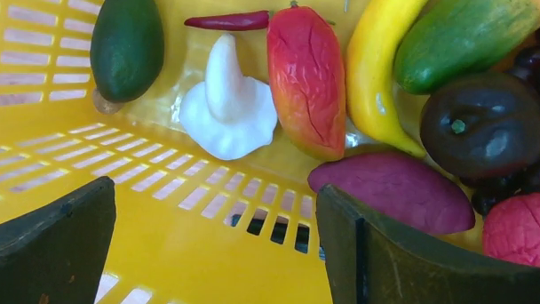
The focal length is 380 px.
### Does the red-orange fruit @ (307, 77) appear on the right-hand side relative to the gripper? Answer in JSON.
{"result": true}

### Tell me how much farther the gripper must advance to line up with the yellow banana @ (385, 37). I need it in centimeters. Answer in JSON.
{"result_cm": 12.2}

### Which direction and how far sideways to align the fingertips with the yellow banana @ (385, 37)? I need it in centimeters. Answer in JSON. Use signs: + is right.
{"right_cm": 10.4}

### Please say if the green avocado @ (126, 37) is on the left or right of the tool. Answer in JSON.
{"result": "left"}

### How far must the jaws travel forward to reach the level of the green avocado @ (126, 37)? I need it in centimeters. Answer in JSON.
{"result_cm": 14.0}

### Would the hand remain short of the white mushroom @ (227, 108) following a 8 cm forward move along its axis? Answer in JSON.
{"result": true}

